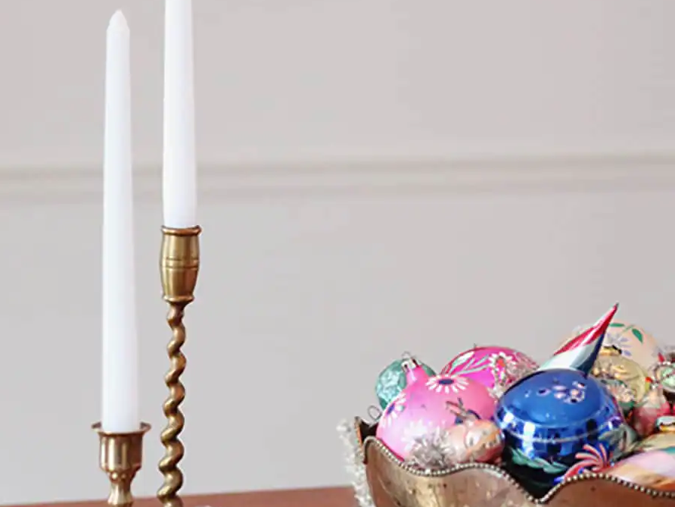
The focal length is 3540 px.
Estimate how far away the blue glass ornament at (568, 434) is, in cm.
199.6
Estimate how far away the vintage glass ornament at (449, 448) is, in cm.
200.7
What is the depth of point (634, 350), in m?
2.178
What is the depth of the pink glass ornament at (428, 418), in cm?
203.5
